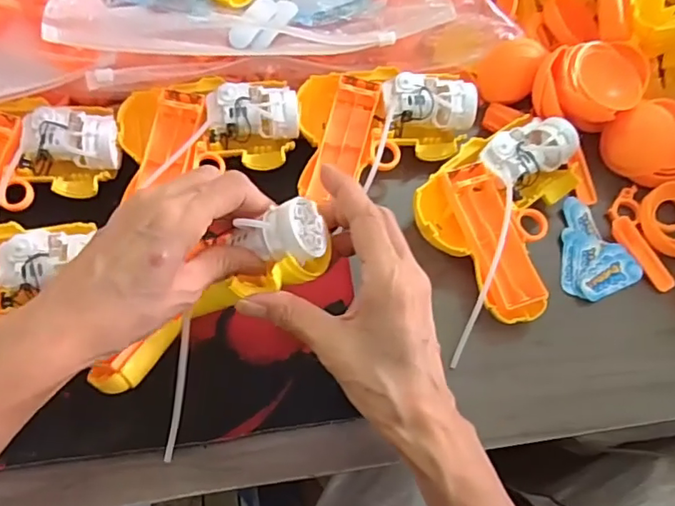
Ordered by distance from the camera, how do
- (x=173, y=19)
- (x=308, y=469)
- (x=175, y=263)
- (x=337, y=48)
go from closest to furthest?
(x=175, y=263) → (x=308, y=469) → (x=173, y=19) → (x=337, y=48)

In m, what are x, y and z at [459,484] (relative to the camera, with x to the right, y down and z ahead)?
(0.061, 0.117, 0.272)

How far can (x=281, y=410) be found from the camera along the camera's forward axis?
356mm

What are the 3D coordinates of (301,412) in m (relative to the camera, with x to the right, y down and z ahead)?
(-0.025, 0.107, 0.357)

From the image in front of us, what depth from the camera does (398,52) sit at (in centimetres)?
46.2

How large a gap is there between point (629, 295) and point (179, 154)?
13.74 inches

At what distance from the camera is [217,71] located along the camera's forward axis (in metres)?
0.435

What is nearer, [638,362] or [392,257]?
[392,257]

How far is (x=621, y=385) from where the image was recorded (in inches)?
15.44

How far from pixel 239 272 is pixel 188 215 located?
57 mm

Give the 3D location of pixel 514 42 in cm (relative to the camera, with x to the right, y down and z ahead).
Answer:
(14.0, -16.7, 46.3)

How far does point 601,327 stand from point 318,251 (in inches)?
9.15

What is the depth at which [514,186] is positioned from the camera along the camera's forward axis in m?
0.421

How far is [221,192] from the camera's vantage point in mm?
281

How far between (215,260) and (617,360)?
29.4 centimetres

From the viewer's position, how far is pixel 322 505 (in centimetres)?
47.9

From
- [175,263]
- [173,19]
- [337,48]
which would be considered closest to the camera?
[175,263]

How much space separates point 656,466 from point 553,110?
0.297 metres

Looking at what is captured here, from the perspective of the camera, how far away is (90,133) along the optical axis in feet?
1.266

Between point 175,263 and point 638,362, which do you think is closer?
point 175,263

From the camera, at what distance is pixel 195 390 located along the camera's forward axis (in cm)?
35.5

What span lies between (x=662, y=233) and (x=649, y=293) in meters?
0.049

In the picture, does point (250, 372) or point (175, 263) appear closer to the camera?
point (175, 263)
